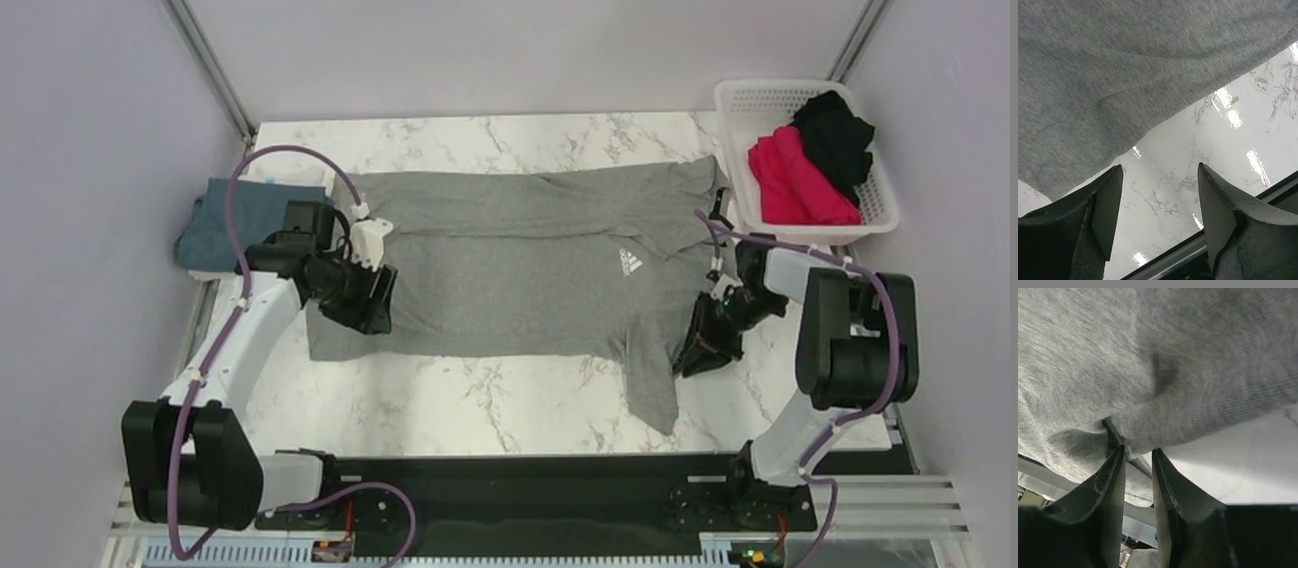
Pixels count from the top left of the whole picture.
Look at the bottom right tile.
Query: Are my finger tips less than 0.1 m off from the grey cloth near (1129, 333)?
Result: Yes
